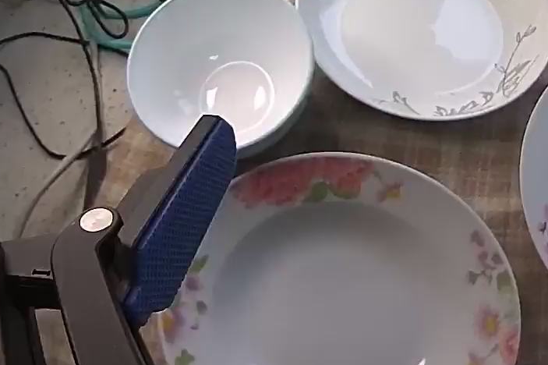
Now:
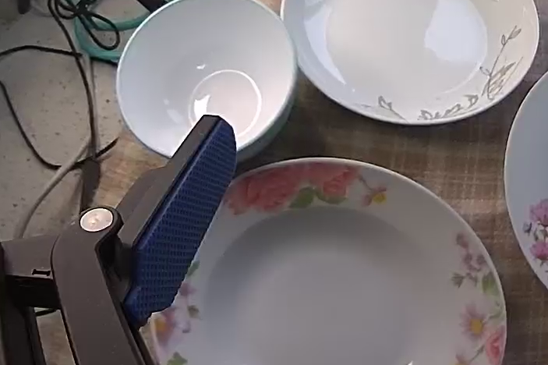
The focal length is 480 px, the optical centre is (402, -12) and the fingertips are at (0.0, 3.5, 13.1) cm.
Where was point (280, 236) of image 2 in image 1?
[292, 232]
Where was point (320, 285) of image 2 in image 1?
[332, 282]
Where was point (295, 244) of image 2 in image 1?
[306, 240]
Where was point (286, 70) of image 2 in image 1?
[301, 62]
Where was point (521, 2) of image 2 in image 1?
[537, 0]
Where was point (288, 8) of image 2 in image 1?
out of view
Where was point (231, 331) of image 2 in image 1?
[240, 329]
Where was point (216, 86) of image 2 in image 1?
[227, 78]
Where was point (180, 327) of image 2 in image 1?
[188, 324]
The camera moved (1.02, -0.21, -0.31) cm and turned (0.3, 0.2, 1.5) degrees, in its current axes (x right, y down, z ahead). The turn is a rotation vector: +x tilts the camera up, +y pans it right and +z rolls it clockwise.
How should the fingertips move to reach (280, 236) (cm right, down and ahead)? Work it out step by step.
In image 1: (292, 232)
Lens distortion: too large to triangulate
Depth ≈ 23.2 cm
Right of the camera ≈ -6.7 cm
Down from the camera ≈ 13.6 cm
Offset = (right, down, depth) - fingertips = (-6.7, 13.6, 23.2) - (0.0, 3.5, 13.1) = (-6.7, 10.1, 10.1) cm
Is that point where the fingertips would close? no
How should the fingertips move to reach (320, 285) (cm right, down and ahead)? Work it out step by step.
In image 1: (332, 282)
Lens distortion: too large to triangulate
Depth ≈ 22.5 cm
Right of the camera ≈ -4.5 cm
Down from the camera ≈ 16.3 cm
Offset = (right, down, depth) - fingertips = (-4.5, 16.3, 22.5) - (0.0, 3.5, 13.1) = (-4.5, 12.8, 9.4) cm
Is that point where the fingertips would close? no
